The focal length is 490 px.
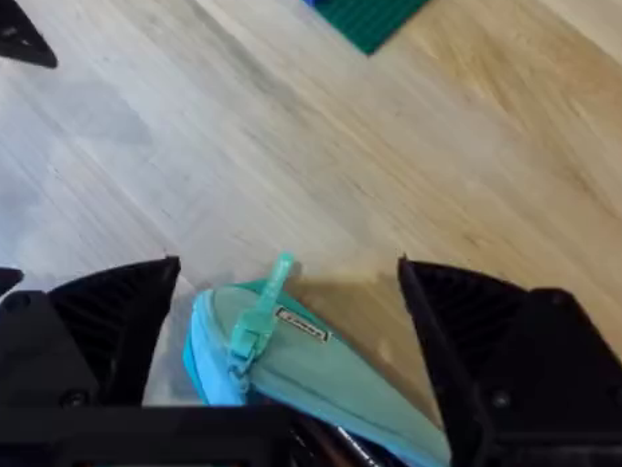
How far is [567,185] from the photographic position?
0.35m

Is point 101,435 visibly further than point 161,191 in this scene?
No

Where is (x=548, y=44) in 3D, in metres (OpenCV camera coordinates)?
(0.174, -0.138, 0.367)

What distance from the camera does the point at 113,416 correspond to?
4.05 inches

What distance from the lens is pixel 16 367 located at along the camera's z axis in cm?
11.8

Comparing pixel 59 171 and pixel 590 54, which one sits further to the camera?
pixel 590 54

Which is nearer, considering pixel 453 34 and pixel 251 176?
pixel 251 176

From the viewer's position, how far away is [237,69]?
35.6cm

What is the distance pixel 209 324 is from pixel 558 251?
9.31 inches

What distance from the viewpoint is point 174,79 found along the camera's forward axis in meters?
0.35

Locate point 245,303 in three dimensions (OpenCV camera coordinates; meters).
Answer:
(-0.036, 0.039, 0.272)

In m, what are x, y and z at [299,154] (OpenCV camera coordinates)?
(-0.008, -0.055, 0.345)

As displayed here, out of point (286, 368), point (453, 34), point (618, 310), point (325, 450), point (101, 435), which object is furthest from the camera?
point (453, 34)

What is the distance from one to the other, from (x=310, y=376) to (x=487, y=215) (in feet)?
0.59

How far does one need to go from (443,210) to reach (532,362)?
0.743ft

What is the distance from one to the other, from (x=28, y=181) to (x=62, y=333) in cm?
25.3

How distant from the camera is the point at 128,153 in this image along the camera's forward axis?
0.34 metres

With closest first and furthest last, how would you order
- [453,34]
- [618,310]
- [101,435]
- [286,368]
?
[101,435] → [286,368] → [618,310] → [453,34]

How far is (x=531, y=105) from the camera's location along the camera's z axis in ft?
1.17

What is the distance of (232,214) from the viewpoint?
335 millimetres

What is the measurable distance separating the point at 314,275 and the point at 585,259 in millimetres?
180

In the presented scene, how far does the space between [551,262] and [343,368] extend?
17.4cm

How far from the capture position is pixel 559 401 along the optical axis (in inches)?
4.38
